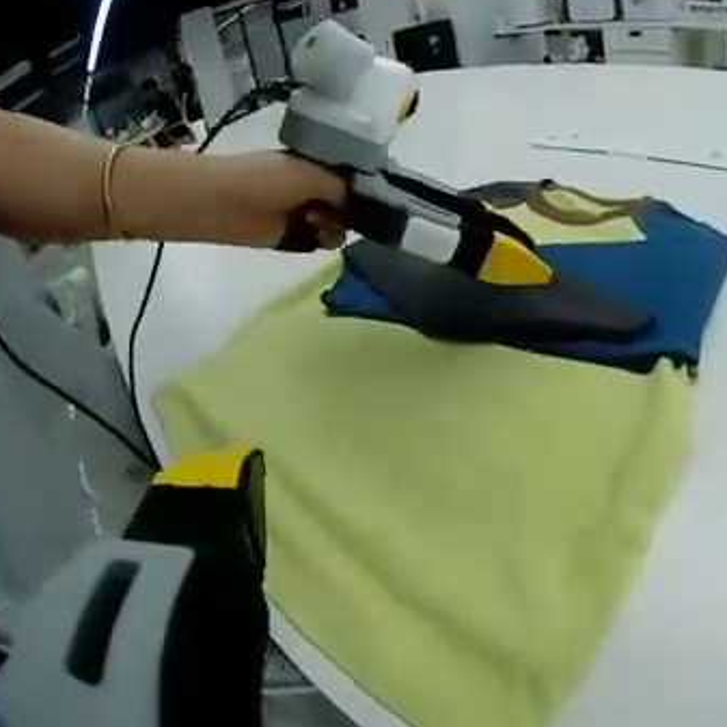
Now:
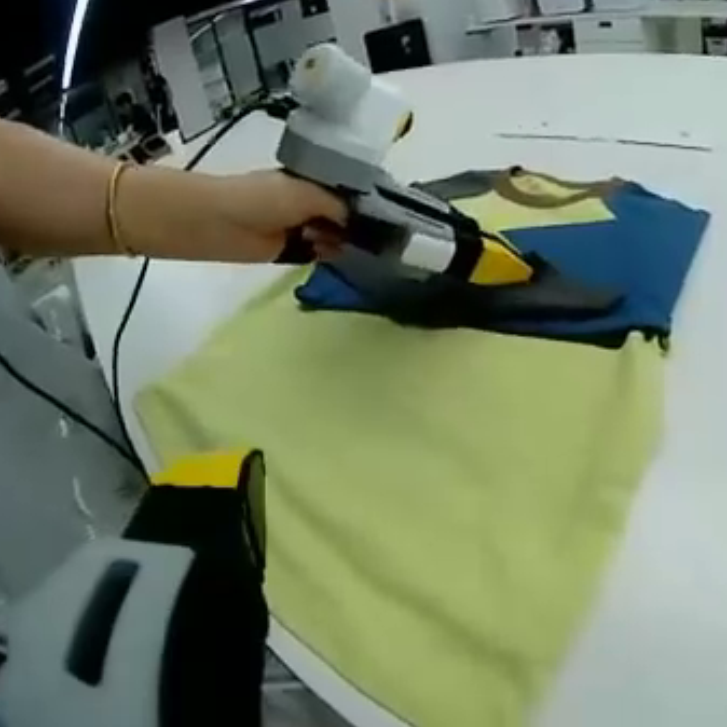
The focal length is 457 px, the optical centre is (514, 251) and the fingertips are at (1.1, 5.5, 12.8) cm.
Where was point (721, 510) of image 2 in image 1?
out of view
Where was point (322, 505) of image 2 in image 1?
[337, 510]
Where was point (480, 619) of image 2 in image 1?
[496, 628]
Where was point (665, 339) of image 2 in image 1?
[694, 367]
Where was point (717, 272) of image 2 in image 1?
out of view
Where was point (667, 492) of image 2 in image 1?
[691, 515]
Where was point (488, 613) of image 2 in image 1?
[505, 623]
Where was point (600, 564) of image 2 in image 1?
[622, 581]
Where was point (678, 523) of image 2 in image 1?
[698, 545]
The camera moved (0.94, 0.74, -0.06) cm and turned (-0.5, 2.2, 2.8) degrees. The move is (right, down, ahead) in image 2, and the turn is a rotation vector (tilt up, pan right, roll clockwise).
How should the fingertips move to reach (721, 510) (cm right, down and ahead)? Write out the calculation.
In image 1: out of view, so can't triangulate
Depth ≈ 16.6 cm
Right of the camera ≈ 9.3 cm
Down from the camera ≈ 11.6 cm
From the fingertips = (right, down, depth) - fingertips = (9.3, 11.6, 16.6) - (1.1, 5.5, 12.8) = (8.2, 6.1, 3.8) cm
Between the fingers? no
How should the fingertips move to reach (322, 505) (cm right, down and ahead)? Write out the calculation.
In image 1: (337, 510)
Lens distortion: too large to triangulate
Depth ≈ 19.7 cm
Right of the camera ≈ -10.1 cm
Down from the camera ≈ 13.3 cm
From the fingertips = (right, down, depth) - fingertips = (-10.1, 13.3, 19.7) - (1.1, 5.5, 12.8) = (-11.2, 7.8, 6.9) cm
Between the fingers? no
